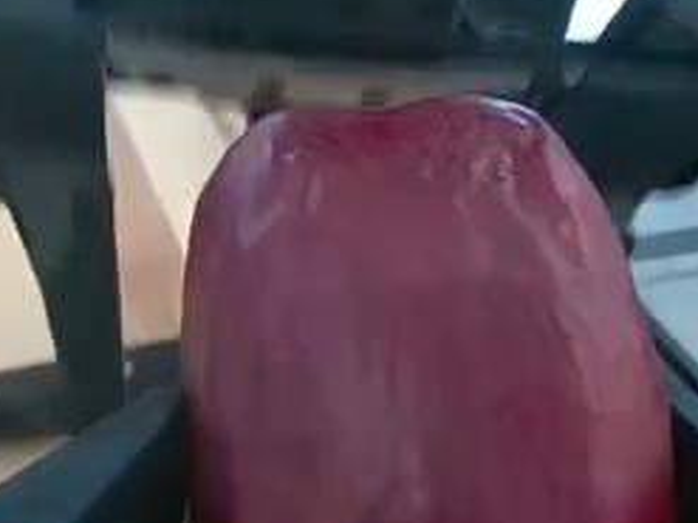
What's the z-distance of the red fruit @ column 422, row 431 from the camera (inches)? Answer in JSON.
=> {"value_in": 3.2}
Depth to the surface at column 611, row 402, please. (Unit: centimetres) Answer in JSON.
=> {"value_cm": 8.5}
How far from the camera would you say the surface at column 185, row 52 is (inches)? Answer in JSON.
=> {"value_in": 6.4}
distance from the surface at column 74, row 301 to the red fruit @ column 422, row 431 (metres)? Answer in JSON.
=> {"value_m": 0.079}
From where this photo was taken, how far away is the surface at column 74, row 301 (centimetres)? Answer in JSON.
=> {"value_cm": 14.3}
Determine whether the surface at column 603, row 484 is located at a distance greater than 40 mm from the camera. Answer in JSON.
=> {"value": true}
